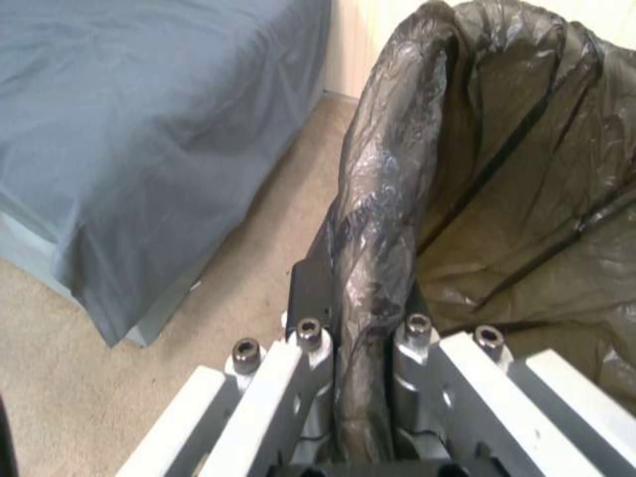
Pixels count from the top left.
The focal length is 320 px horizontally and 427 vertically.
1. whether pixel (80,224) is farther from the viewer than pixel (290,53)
no
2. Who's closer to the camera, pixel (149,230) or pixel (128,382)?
pixel (149,230)
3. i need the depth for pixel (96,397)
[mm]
495
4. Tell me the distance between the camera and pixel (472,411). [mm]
75
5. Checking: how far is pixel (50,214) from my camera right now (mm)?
315
